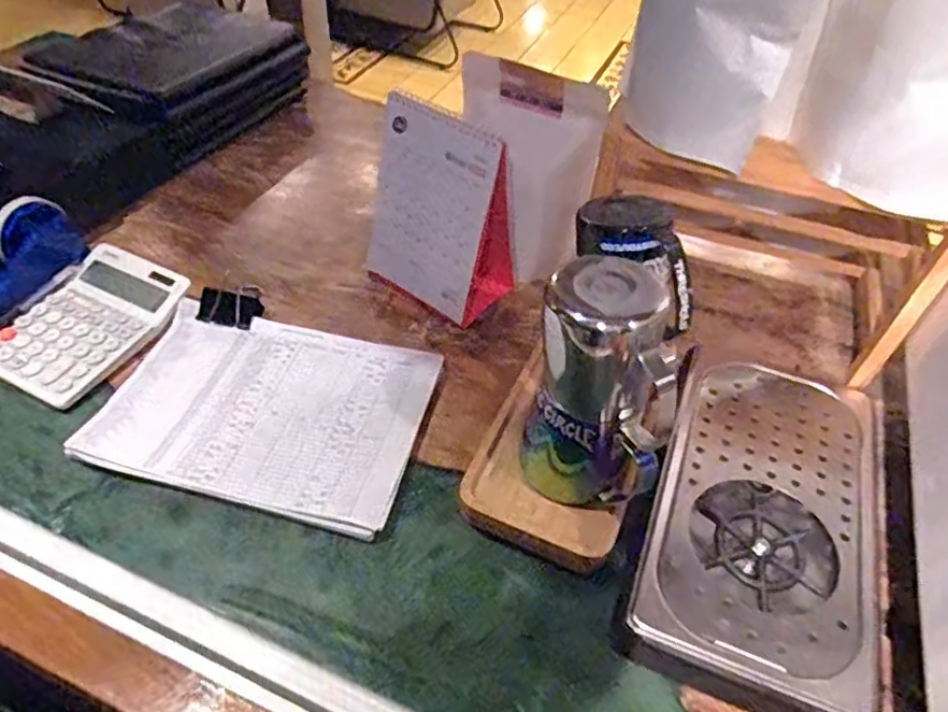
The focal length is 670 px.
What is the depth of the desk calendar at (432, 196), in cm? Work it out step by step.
Endpoints: (458, 116), (436, 311)
Real size ≈ 21.2 cm
Size in pixels = √((458 − 436)² + (311 − 116)²) = 196 px
Distance = focal length × real size ÷ size in pixels = 670 × 21.2 ÷ 196 = 72.5 cm
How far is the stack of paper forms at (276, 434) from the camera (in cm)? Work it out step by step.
Endpoints: (68, 438), (385, 526)
Real size ≈ 32.6 cm
Size in pixels = √((385 − 68)² + (526 − 438)²) = 329 px
Distance = focal length × real size ÷ size in pixels = 670 × 32.6 ÷ 329 = 66.4 cm
